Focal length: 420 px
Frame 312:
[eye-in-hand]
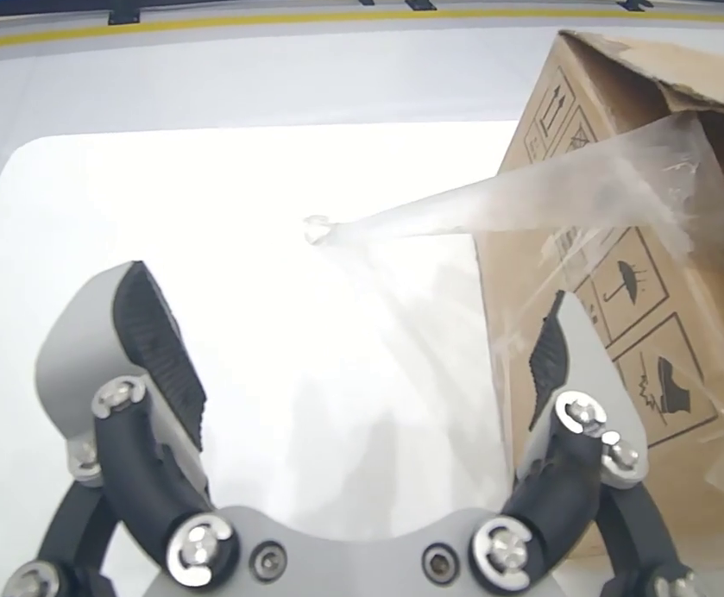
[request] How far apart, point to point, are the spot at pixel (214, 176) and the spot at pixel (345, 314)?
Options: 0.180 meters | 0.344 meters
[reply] 0.180 meters
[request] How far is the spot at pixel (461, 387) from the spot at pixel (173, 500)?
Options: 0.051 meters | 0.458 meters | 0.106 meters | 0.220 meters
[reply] 0.220 meters
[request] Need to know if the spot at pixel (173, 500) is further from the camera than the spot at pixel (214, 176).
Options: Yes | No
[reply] No
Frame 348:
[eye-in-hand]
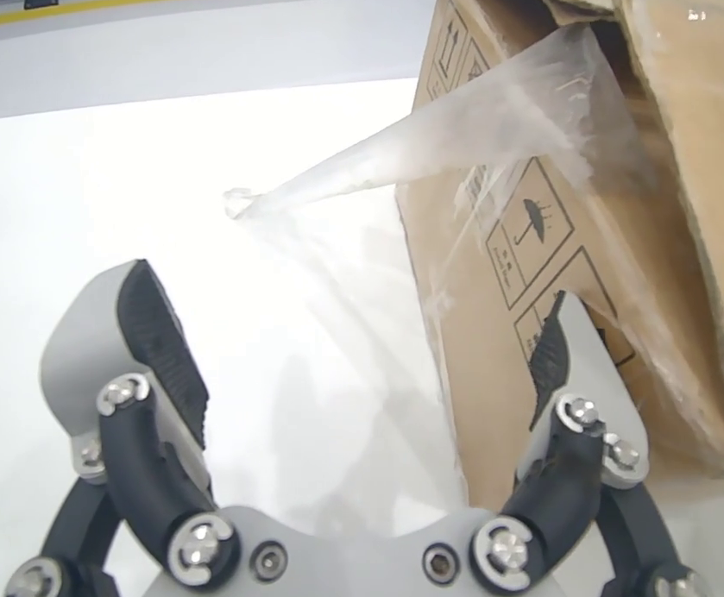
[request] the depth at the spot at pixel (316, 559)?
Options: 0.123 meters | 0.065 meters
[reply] 0.065 meters
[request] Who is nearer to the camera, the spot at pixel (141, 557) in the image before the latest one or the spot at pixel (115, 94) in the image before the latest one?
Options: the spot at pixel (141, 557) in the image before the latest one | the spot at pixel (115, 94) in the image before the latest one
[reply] the spot at pixel (141, 557) in the image before the latest one
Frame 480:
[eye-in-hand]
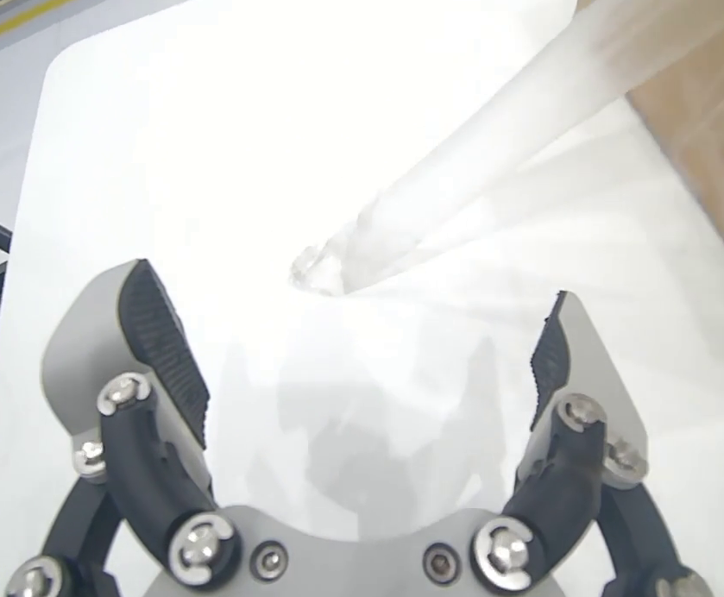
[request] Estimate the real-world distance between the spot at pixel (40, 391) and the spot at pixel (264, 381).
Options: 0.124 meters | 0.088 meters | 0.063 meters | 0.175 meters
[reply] 0.124 meters
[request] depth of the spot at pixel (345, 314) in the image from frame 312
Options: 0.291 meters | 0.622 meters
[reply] 0.291 meters
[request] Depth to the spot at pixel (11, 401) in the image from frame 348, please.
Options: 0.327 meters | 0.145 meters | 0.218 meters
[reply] 0.218 meters
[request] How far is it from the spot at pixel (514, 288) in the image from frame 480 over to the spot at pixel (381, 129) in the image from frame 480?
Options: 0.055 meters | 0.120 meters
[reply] 0.120 meters
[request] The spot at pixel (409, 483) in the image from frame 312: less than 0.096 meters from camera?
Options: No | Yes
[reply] No
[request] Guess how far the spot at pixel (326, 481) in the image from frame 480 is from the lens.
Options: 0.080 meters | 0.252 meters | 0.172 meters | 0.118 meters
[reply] 0.172 meters
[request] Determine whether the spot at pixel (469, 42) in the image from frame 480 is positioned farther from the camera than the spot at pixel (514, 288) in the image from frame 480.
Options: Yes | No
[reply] Yes
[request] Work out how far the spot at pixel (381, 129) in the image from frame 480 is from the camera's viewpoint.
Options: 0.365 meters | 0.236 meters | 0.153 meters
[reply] 0.236 meters
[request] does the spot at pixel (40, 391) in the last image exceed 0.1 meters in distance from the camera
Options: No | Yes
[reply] Yes
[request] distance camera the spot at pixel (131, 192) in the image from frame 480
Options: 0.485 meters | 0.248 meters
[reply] 0.248 meters
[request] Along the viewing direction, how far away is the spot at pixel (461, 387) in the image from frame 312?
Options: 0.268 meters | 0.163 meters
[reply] 0.268 meters
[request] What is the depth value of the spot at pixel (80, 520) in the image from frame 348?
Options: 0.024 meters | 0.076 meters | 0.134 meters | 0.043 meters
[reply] 0.076 meters
